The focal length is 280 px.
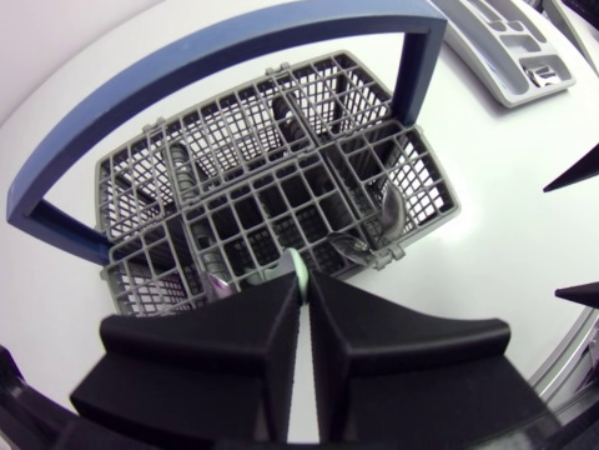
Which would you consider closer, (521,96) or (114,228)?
(114,228)

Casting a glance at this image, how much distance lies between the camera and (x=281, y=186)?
0.545ft

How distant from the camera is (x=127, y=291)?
0.147 meters

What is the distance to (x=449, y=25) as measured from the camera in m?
0.295

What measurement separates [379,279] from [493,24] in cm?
48.9

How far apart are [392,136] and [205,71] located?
5.10 inches

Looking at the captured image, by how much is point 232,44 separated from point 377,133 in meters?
0.122

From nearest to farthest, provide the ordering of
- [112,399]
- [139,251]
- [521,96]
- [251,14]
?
[112,399]
[251,14]
[139,251]
[521,96]

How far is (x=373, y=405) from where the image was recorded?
0.035 meters

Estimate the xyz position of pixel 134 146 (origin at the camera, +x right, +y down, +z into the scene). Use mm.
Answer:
(-121, -55, 176)

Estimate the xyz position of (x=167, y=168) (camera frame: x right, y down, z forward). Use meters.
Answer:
(-0.085, -0.035, 0.166)

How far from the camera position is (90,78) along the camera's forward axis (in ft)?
1.203

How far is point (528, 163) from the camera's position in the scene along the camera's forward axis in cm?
28.1

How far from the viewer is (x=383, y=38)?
1.124ft

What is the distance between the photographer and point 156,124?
0.175 metres

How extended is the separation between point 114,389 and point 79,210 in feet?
1.242

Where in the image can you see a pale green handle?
(301, 265)

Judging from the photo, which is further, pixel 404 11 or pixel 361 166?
pixel 361 166
